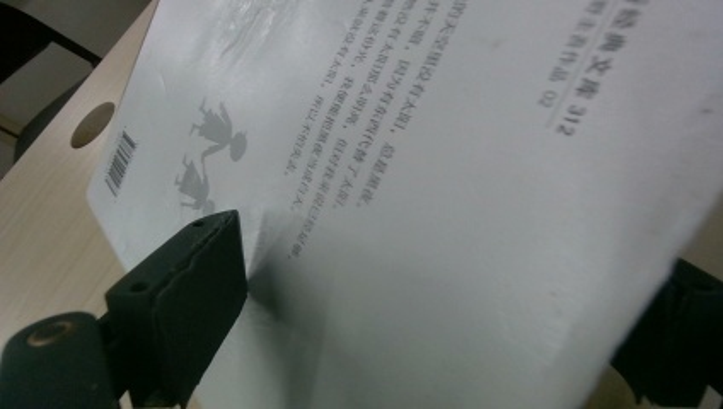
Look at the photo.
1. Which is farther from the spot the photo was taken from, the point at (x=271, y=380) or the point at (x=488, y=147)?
The point at (x=271, y=380), it's more distant.
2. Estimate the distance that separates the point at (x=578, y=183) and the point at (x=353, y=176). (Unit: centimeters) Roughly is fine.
Best guess: 5 cm.
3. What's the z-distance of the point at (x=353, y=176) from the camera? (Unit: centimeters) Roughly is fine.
About 9 cm from the camera.
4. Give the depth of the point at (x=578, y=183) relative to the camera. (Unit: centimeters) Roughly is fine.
The camera is 6 cm from the point at (x=578, y=183).
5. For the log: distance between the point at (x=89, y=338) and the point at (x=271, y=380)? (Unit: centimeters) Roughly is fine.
Around 6 cm.
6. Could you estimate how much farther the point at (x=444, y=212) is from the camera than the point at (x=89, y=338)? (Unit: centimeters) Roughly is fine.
By about 2 cm.
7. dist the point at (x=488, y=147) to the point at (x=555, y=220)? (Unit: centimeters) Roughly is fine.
Looks like 2 cm.
